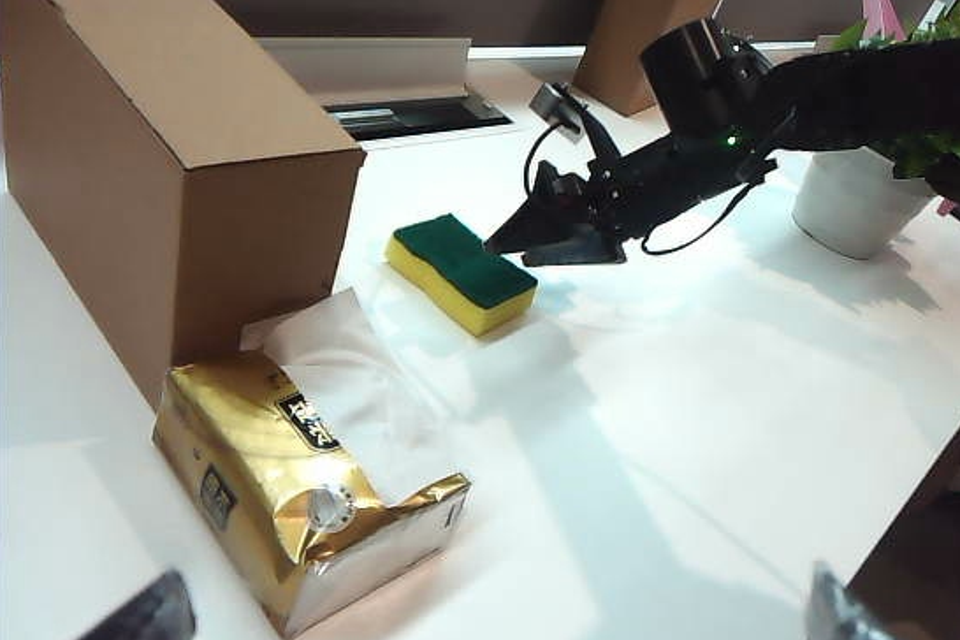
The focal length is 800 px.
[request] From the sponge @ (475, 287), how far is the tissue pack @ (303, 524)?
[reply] 26.4 cm
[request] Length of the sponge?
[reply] 11.2 cm
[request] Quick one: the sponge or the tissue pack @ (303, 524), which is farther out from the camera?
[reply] the sponge
